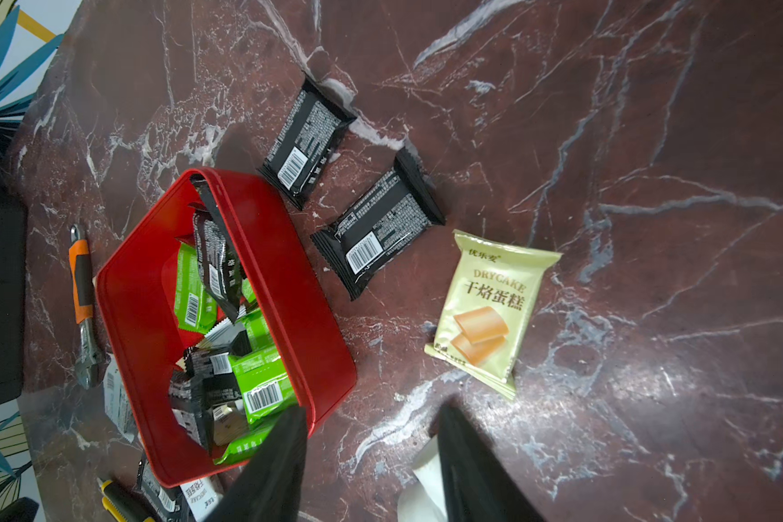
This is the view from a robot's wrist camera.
Prompt: To move the red storage box @ [149, 341] to the centre of the picture, should it be slid left or right?
Response: right

Prompt: Would a gripper entering from the right border of the photo reach the red storage box @ [149, 341] sooner than one entering from the left border?
Response: no

Prompt: Which side of the face-up cream packet @ [499, 272] is its near side to the gripper, left or right, as the camera sees it?
Response: left

